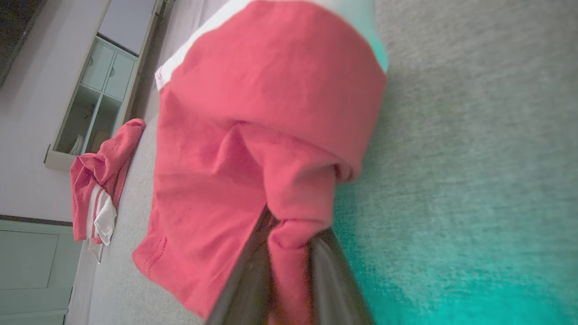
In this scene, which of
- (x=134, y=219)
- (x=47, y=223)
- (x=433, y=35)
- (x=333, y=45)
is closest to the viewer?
(x=333, y=45)

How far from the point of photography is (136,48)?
75.07 inches

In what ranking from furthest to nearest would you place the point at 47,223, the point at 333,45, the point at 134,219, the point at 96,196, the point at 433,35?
the point at 47,223 > the point at 96,196 > the point at 134,219 > the point at 433,35 > the point at 333,45

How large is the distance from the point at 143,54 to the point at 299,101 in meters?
2.59

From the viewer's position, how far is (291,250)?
6.9 cm

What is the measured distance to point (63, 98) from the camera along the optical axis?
1.68m

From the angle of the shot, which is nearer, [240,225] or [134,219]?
[240,225]

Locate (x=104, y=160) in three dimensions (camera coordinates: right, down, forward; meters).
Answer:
(-0.310, -0.033, 0.366)

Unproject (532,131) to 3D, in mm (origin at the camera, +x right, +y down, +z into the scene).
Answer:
(70, -14, 61)

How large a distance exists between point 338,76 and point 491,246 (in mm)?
66

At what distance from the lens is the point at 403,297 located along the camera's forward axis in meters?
0.07

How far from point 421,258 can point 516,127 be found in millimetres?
49

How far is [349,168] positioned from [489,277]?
0.05 meters

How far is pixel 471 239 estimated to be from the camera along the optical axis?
65 millimetres

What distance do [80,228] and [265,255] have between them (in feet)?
1.34

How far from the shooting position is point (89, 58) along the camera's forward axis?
161.7 centimetres

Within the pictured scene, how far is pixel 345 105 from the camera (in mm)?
68

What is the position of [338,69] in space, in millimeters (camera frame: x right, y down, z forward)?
(15, -33, 65)

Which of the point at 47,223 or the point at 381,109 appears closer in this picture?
the point at 381,109

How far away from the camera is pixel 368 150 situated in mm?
92

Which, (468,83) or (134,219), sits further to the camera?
(134,219)

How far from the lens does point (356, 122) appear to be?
71 millimetres

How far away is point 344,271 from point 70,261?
225.6 centimetres
